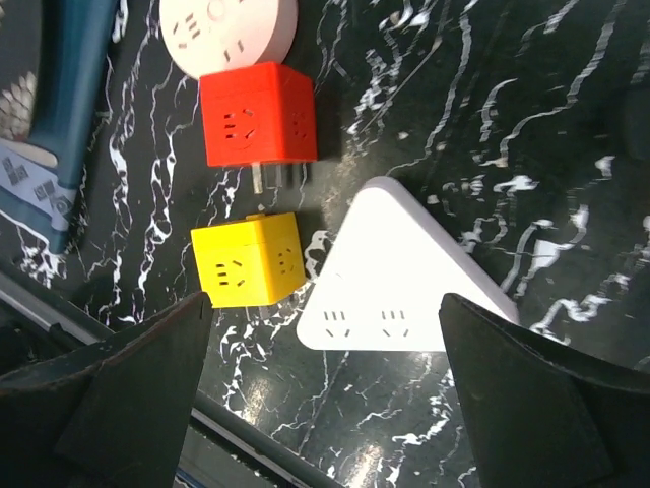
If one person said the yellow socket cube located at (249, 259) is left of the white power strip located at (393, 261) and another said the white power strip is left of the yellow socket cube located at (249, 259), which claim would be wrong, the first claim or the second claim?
The second claim.
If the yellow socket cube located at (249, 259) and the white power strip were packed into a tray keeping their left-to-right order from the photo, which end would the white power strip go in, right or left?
Right.
